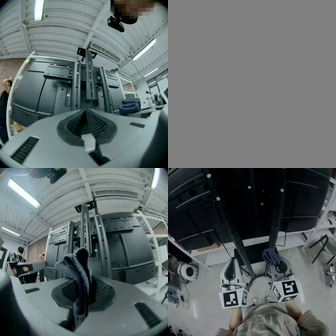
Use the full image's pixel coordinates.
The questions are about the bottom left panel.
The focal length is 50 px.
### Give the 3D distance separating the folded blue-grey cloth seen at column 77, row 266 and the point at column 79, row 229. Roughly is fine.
Estimated: 358 mm.

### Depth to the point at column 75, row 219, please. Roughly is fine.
About 1838 mm.

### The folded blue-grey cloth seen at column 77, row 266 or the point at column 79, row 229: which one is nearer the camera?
The nearer one is the folded blue-grey cloth seen at column 77, row 266.

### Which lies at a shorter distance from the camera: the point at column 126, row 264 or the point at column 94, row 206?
Looks like the point at column 126, row 264.

